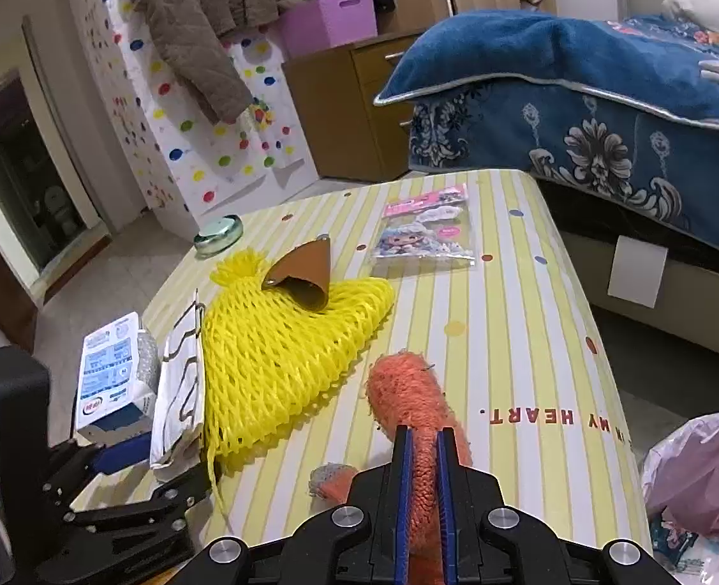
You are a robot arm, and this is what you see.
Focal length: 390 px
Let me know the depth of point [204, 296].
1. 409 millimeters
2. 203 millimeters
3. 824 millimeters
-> 1
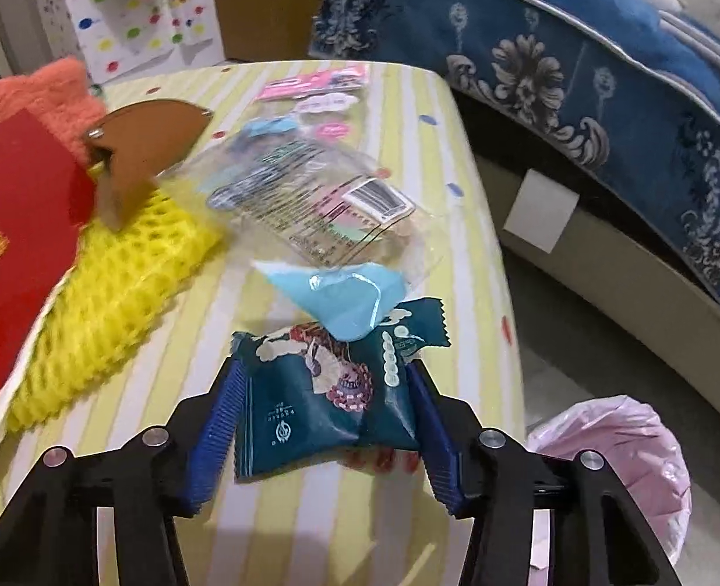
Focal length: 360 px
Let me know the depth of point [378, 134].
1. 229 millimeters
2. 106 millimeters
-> 1
